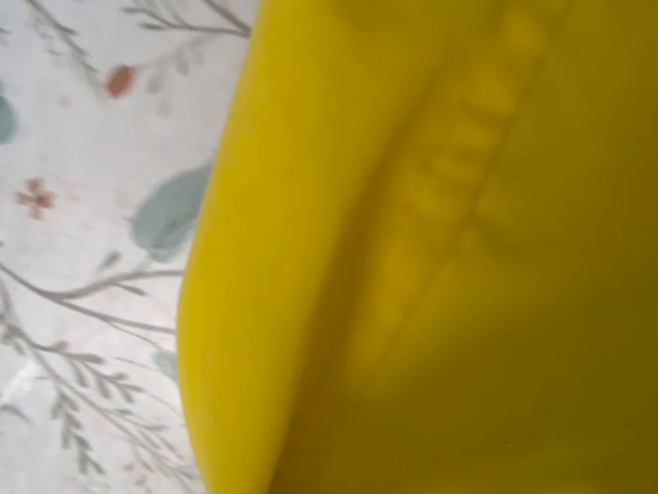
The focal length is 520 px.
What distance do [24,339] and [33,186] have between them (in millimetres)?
42

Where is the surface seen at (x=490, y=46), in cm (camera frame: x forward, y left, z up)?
(9.3, -2.6, 3.1)

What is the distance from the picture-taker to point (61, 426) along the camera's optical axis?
0.461ft

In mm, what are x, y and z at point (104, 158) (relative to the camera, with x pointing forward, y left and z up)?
(119, 55, 20)

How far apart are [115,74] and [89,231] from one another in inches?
1.45

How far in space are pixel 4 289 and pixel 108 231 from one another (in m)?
0.038

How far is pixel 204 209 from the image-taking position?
119mm

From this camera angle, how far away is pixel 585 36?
90 millimetres

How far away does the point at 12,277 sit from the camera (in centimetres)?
13.0

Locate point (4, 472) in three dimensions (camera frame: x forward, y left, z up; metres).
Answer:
(0.147, 0.101, -0.065)

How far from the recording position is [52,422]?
0.140 m

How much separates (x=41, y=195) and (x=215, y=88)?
0.175ft

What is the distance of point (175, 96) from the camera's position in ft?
0.375

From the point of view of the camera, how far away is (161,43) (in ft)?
0.367

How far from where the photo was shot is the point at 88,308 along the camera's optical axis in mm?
130

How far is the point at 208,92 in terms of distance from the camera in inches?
4.47
